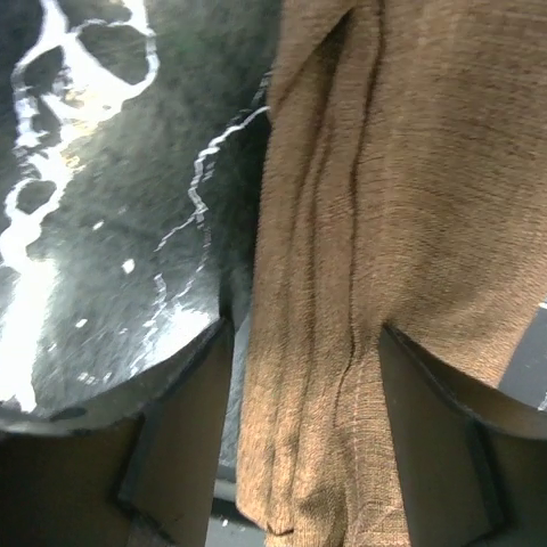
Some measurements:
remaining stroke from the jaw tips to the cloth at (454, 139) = 2.1 cm
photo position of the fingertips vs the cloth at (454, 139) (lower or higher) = lower
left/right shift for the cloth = 4.0 cm right
